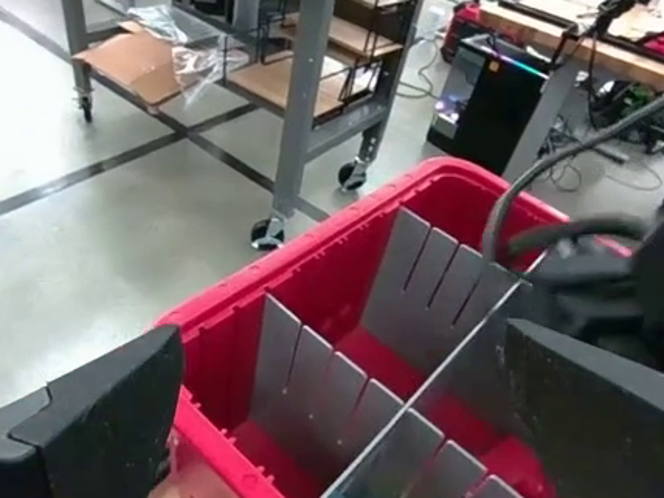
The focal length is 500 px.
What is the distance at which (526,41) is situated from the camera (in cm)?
184.4

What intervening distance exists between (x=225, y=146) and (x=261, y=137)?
8.03 inches

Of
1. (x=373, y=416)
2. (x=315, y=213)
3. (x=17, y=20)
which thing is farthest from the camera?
(x=17, y=20)

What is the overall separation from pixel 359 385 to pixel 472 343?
0.145m

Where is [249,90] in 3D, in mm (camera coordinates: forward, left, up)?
(1792, 300, 567)

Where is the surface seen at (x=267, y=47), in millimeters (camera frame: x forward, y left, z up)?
(2000, 260, 804)

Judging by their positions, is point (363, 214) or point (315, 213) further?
point (315, 213)

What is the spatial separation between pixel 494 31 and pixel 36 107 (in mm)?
2101

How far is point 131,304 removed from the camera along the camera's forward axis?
61.34 inches

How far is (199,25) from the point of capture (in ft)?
7.248

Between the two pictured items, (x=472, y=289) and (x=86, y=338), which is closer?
(x=472, y=289)

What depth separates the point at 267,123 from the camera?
2.578 meters

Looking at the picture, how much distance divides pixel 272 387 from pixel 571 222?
0.271m

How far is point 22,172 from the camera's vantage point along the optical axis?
1.932 meters

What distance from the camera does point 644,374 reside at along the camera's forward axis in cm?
7.9

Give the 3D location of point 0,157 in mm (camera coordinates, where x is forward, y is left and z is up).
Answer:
(1971, 1362, 377)

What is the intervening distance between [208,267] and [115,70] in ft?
2.943

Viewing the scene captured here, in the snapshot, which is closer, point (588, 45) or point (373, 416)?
point (373, 416)

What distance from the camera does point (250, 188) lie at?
7.005ft

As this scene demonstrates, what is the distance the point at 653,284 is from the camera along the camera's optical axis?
25.1cm

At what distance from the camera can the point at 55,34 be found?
2913 millimetres

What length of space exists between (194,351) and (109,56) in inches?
78.80

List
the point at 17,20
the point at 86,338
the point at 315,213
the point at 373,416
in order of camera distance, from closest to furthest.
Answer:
the point at 373,416, the point at 86,338, the point at 315,213, the point at 17,20
